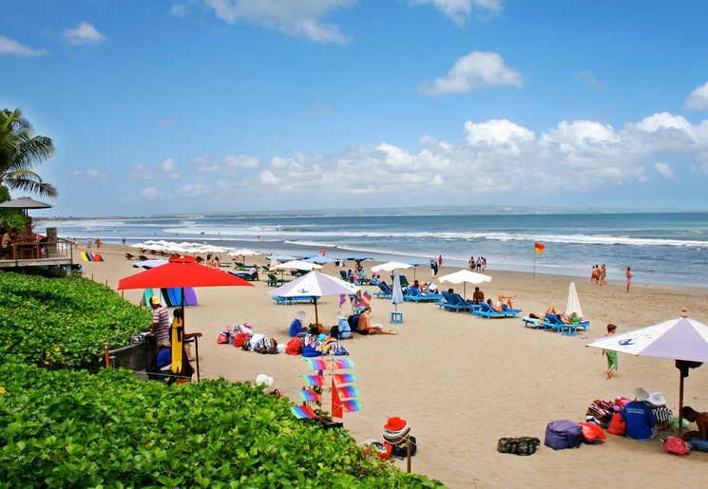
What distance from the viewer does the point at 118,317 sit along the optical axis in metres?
9.86

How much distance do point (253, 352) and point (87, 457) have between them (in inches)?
363

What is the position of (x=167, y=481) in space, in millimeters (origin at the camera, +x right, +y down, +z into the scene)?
(-1064, 1357, 3211)

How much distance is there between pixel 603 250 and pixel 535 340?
3853cm

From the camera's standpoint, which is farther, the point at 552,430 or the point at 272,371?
the point at 272,371

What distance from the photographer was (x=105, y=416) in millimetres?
3893

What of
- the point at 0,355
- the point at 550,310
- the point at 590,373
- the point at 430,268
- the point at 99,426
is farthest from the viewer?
the point at 430,268

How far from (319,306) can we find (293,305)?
99cm

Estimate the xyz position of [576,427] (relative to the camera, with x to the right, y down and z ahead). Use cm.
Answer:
(300, 247, 757)

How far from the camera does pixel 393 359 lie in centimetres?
1215

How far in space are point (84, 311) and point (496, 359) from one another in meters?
8.41

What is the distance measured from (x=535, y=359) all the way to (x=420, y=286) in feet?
34.8

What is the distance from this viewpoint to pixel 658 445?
25.2 ft

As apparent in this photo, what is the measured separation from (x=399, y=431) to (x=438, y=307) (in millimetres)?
13282

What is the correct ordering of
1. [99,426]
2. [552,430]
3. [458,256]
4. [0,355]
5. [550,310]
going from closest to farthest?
[99,426]
[0,355]
[552,430]
[550,310]
[458,256]

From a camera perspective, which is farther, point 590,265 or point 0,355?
point 590,265

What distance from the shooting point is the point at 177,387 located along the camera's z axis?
5.09m

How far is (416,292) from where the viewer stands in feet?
70.0

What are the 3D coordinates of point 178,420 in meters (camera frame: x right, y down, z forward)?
(-1.29, 1.29, 4.11)

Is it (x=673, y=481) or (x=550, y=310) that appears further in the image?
(x=550, y=310)

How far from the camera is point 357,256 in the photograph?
46.4 meters

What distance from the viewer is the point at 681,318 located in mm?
8023

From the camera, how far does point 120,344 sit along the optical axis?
28.0 ft
